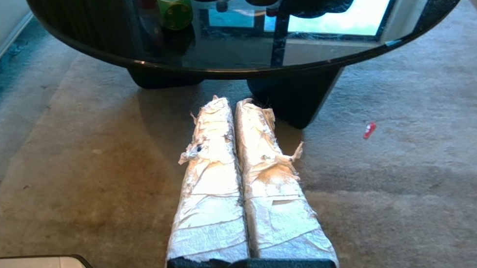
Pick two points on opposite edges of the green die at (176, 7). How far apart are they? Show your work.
Real size ≈ 5.1 cm
Edge pixels: (159, 11), (191, 5)
Size in the image = √((191 − 159)² + (11 − 5)²) = 33 px
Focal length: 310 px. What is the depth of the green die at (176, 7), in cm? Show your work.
Distance = focal length × real size ÷ size in the image = 310 × 5.1 ÷ 33 = 47.9 cm
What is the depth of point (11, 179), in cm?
88.3
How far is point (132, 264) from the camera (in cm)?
71.8
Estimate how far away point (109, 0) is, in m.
0.595
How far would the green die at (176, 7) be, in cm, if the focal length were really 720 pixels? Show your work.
Distance = focal length × real size ÷ size in the image = 720 × 5.1 ÷ 33 = 111.3 cm
